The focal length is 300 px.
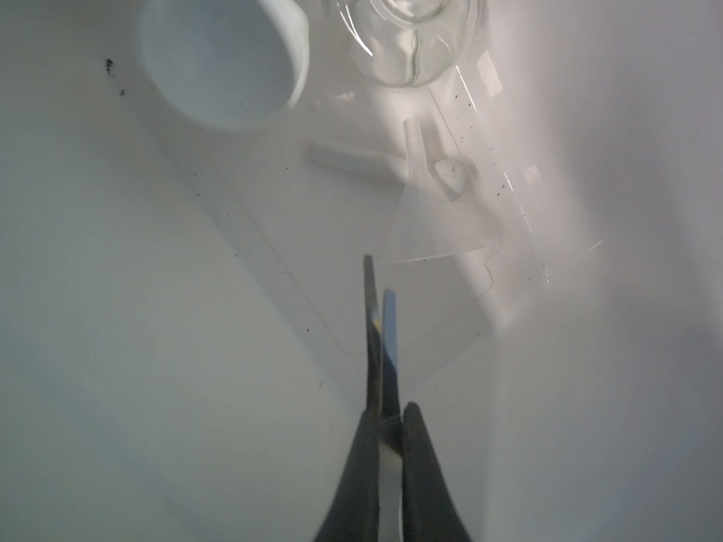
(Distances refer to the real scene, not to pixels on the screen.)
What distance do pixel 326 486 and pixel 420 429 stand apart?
19.9 cm

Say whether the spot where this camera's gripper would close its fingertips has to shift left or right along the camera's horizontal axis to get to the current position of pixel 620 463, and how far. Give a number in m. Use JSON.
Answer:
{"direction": "right", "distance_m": 0.112}

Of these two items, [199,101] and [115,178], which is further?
[115,178]

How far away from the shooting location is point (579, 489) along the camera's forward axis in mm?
140

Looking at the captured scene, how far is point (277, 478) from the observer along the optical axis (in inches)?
9.24

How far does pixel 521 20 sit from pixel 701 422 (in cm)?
18.8

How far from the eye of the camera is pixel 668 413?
5.35 inches

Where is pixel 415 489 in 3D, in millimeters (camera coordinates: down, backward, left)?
(42, -66, -12)

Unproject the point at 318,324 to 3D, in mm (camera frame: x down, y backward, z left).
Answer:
(33, -213, 28)

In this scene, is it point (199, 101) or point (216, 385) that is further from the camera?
point (216, 385)

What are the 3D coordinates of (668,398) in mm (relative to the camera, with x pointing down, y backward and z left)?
(57, -139, -147)

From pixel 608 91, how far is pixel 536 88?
3.8 centimetres

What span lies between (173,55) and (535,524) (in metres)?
0.241

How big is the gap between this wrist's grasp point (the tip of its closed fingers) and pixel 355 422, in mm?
150

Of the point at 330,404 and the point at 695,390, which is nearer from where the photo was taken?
the point at 695,390

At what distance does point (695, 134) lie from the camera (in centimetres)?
10.0

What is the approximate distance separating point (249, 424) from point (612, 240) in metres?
0.254

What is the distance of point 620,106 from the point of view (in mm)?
117

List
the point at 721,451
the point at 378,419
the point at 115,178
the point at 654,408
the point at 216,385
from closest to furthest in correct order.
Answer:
the point at 378,419 → the point at 721,451 → the point at 654,408 → the point at 115,178 → the point at 216,385

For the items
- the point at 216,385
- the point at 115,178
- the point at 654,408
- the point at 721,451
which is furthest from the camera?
the point at 216,385

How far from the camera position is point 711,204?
0.109 meters

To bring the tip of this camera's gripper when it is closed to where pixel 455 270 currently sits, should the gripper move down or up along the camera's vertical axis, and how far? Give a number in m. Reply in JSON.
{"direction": "up", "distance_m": 0.044}

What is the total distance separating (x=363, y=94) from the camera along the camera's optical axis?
181 mm

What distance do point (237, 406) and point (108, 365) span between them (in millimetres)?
79

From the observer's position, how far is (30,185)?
174mm

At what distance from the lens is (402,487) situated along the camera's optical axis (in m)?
0.081

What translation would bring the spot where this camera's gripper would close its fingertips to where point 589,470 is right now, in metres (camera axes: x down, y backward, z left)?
(0.044, -0.044, -0.102)
